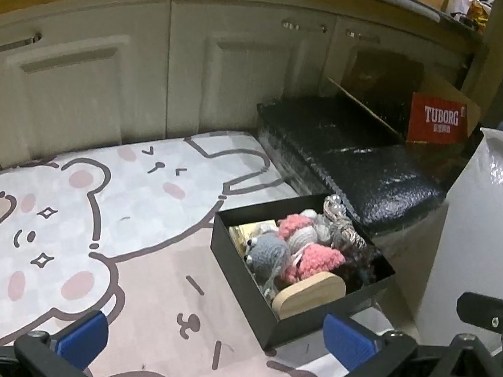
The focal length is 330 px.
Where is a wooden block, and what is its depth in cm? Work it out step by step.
Location: (323, 288)
Endpoints: (303, 280), (313, 308)
Span in the image = sqrt((313 - 303)^2 + (308 - 280)^2) = 30 px
True span ≈ 3.6 cm
Distance = focal length * true span / span in the image = 330 * 3.6 / 30 = 39.6 cm
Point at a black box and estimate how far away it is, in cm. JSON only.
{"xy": [272, 332], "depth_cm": 36.3}
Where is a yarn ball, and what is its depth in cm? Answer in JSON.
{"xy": [316, 258], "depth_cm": 41.3}
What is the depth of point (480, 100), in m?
0.755
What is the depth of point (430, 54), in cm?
70.6
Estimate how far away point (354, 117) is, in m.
0.656
